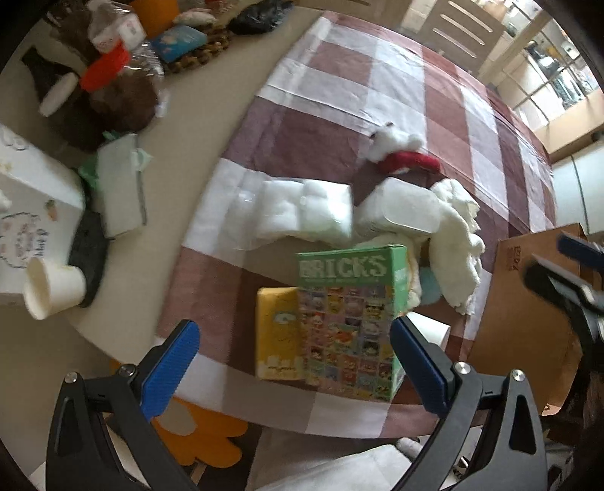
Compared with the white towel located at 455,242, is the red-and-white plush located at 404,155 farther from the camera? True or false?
True.
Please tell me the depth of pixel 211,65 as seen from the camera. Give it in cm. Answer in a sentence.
Relative to the camera, pixel 211,65 sits at a depth of 27.3 cm.
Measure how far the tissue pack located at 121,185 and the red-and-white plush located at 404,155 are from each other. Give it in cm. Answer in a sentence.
Measured in 3D, the distance from the tissue pack located at 121,185 to the red-and-white plush located at 404,155 is 33.8 cm.
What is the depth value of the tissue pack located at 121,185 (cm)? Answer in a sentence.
The tissue pack located at 121,185 lies at roughly 21.7 cm from the camera.
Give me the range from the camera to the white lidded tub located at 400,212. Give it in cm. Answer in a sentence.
The white lidded tub located at 400,212 sits 18.3 cm from the camera.
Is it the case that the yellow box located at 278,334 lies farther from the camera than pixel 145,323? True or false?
False.
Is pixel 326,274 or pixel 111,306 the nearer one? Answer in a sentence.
When pixel 326,274 and pixel 111,306 are compared by distance to the camera, the closer is pixel 326,274.
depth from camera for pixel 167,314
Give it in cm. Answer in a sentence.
Measured from the camera, pixel 167,314 is 22.3 cm away.
